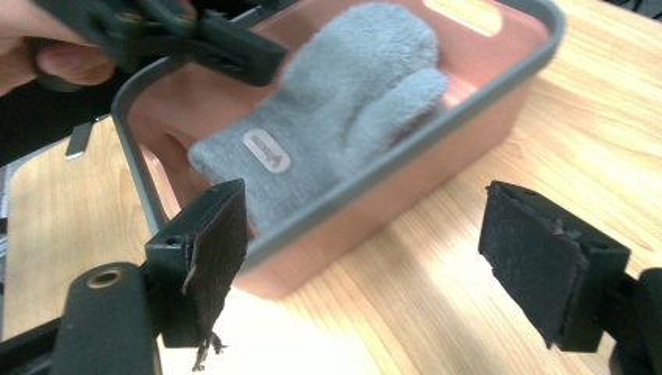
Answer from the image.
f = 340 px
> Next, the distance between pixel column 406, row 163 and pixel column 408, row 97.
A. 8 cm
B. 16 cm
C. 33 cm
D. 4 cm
A.
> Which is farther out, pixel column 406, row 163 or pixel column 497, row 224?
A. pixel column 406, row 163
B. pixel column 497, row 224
A.
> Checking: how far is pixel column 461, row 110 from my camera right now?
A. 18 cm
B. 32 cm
A.
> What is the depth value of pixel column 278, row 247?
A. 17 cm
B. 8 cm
A.
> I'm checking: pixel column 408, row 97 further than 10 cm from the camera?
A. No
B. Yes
B.
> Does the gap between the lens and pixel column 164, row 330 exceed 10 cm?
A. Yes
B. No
B.
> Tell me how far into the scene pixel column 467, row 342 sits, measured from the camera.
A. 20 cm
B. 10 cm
A.
